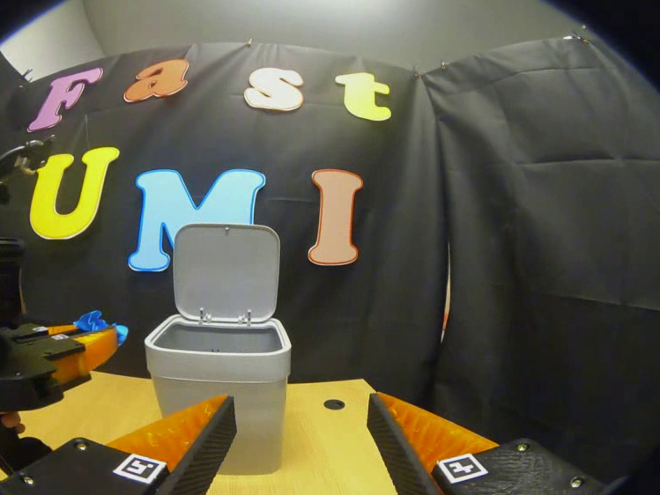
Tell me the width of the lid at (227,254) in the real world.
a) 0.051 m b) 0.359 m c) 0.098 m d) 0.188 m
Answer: d
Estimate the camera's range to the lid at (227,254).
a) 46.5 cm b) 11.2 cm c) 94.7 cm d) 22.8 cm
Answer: a
